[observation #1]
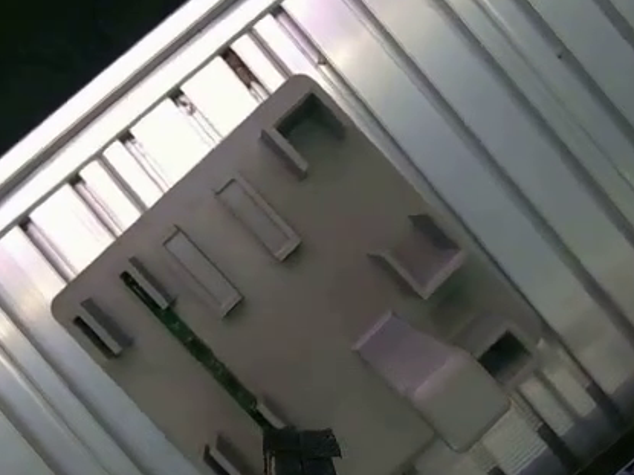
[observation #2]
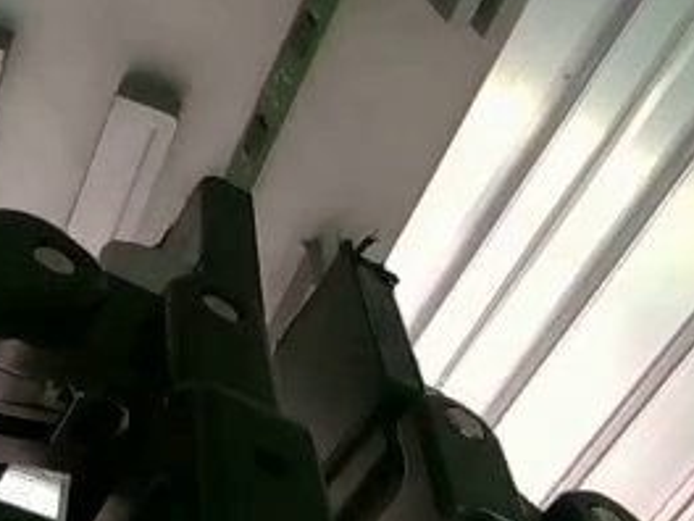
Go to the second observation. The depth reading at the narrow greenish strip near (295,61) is 27.4cm.
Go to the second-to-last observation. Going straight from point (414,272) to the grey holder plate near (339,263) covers 4.3cm.
